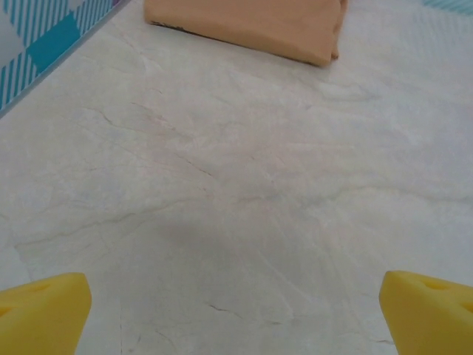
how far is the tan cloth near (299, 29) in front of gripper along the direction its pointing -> 29.5 cm
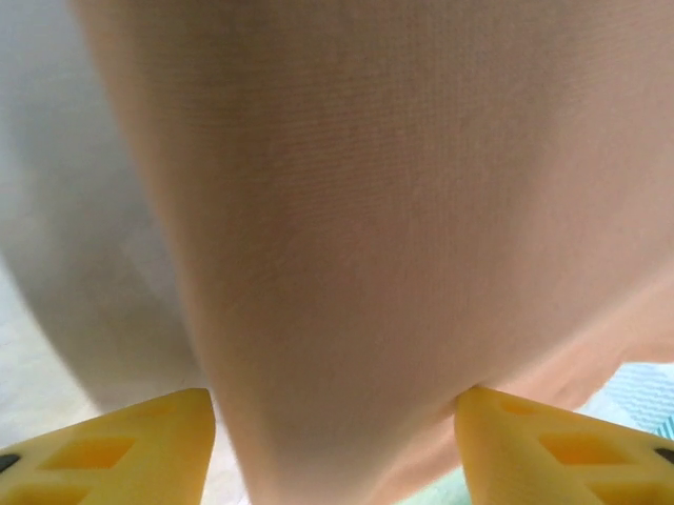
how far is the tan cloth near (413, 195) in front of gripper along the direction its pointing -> 0.5 cm
